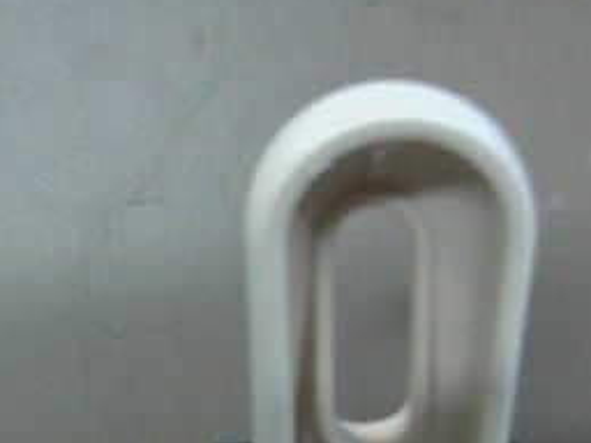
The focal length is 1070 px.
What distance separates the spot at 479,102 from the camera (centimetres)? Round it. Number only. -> 25
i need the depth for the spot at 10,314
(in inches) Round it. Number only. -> 10
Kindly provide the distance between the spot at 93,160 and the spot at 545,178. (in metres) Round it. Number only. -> 0.11
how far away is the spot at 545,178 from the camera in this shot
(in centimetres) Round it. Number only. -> 25
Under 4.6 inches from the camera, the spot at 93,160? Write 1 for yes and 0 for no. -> 0
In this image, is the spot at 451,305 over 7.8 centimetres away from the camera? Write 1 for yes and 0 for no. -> 1
